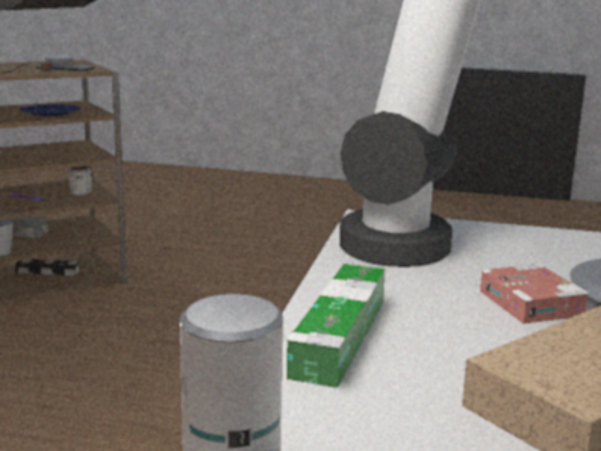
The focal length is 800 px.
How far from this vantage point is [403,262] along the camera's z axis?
0.934 m

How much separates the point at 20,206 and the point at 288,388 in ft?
6.493

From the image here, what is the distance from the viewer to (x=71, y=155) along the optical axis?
2.529m

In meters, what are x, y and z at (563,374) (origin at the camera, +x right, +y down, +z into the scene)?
(0.201, 0.114, 0.610)

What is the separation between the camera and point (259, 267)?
279.6cm

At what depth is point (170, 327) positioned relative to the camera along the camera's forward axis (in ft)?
7.618

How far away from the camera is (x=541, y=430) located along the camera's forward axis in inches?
22.94

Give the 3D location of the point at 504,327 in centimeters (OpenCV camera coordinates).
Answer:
(20.2, 10.1, 78.9)

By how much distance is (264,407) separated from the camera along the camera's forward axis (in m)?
0.510

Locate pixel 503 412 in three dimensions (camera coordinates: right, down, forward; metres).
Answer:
(0.154, 0.142, 0.610)

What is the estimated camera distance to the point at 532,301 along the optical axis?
791 mm

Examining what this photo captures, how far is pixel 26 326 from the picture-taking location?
2.312 meters

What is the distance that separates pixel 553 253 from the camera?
99.9cm
